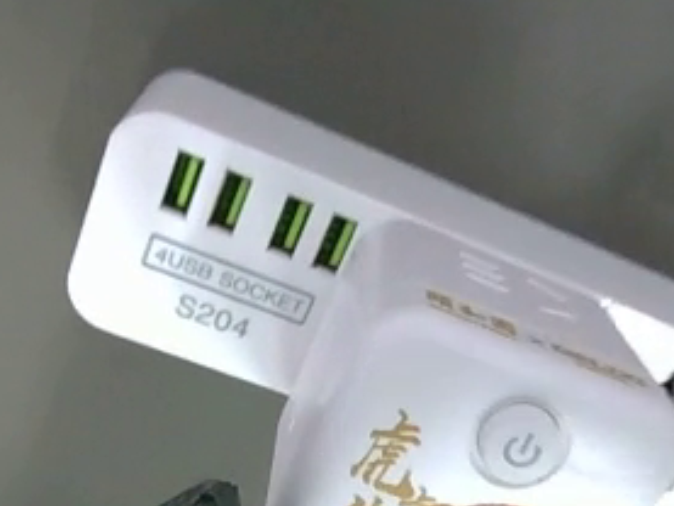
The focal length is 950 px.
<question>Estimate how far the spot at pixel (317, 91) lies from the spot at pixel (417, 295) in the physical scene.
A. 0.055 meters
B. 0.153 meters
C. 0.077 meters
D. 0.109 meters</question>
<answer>C</answer>
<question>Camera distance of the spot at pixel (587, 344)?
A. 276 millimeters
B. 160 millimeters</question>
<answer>B</answer>
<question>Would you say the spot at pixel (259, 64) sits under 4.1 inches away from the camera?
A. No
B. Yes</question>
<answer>A</answer>
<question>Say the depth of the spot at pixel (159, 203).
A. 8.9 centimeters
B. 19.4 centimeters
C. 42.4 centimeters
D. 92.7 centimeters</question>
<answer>B</answer>
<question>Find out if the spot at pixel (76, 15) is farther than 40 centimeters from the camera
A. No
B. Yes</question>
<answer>A</answer>
